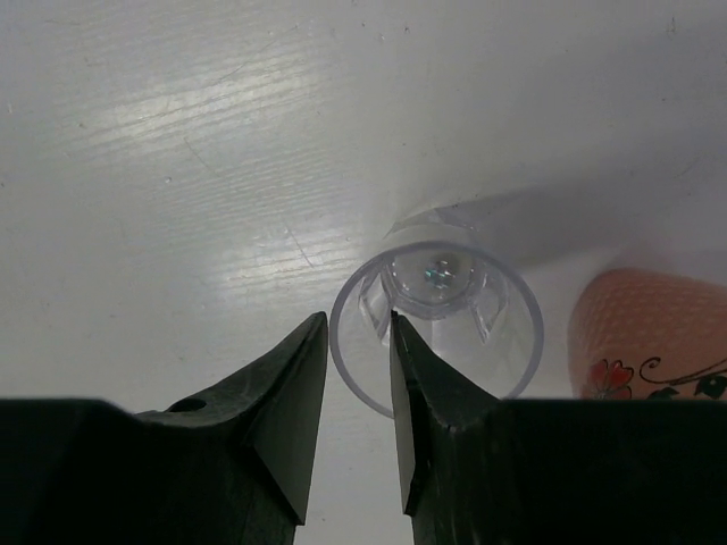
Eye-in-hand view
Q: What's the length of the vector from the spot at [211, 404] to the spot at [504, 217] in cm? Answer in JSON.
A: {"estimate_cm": 14.7}
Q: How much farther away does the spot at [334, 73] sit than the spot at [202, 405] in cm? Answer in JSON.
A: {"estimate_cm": 10.0}
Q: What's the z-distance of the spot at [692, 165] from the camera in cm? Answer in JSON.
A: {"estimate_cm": 17.2}
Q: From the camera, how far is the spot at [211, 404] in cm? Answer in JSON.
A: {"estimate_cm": 7.6}
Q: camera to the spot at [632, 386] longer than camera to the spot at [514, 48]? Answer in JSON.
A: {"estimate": false}
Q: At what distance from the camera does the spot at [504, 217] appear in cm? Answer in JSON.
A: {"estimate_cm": 18.8}
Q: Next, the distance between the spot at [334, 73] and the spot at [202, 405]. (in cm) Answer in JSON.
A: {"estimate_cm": 14.2}
